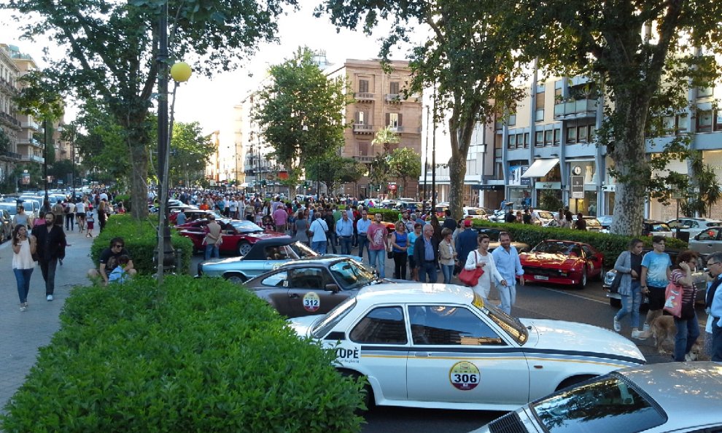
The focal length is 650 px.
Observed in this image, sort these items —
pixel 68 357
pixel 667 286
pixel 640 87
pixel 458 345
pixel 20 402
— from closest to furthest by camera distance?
pixel 20 402
pixel 68 357
pixel 458 345
pixel 667 286
pixel 640 87

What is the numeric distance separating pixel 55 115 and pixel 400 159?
48.2 m

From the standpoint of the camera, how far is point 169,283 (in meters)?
7.69

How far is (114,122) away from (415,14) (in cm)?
1157

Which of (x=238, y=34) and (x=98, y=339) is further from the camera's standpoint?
(x=238, y=34)

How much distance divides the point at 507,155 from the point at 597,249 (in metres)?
37.6

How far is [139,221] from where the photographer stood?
19719 millimetres

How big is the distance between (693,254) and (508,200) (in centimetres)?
4828

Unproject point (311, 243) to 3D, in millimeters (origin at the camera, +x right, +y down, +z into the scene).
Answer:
(-1592, 872, 20766)

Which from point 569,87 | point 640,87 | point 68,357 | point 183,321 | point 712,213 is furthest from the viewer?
point 569,87

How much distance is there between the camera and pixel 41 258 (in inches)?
505

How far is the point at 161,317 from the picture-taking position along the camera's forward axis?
558cm

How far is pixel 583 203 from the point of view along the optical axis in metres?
47.6

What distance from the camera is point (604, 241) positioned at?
64.8 feet

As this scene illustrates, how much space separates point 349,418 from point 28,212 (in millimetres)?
32856

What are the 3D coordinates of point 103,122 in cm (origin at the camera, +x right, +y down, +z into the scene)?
(-949, -348, 2398)

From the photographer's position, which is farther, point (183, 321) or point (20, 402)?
point (183, 321)

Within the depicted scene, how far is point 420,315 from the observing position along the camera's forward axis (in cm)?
652

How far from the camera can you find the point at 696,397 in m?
3.54

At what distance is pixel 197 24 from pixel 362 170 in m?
66.7

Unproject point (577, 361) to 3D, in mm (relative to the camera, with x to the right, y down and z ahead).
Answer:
(2102, 1403, 6312)

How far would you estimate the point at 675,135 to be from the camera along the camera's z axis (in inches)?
1479
